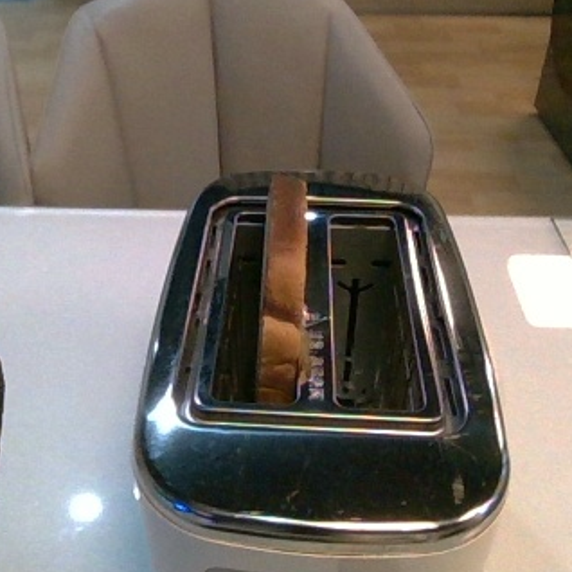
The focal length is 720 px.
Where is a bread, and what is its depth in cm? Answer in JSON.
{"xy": [283, 351], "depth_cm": 31.7}
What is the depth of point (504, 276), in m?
0.668
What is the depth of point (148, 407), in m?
0.298
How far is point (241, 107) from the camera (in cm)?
93.7
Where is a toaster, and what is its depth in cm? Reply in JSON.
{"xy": [328, 515], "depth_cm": 25.4}
